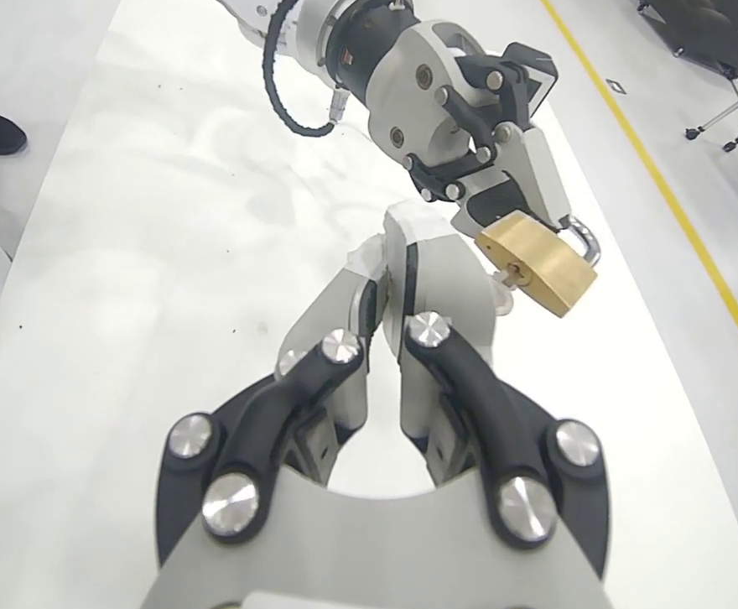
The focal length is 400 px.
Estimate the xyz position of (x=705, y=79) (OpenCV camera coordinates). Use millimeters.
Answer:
(2846, -1845, 2955)

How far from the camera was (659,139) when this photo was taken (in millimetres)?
2156

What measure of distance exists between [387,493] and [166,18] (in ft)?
1.742

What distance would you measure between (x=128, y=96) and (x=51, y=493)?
333mm

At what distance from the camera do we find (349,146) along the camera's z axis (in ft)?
1.348

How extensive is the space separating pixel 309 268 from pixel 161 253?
118 mm

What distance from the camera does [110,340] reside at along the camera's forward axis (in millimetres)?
276

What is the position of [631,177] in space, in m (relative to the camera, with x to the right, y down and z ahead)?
(1.302, -0.618, 1.869)

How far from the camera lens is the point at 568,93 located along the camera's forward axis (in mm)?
2041

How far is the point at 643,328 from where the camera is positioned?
43.9cm

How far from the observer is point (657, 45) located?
295.1cm

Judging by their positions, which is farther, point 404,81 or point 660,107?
point 660,107

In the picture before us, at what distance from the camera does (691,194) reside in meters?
1.983

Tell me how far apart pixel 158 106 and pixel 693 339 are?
185.7 centimetres

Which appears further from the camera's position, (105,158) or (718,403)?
(718,403)

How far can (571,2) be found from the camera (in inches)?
108.07

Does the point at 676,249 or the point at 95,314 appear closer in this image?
the point at 95,314
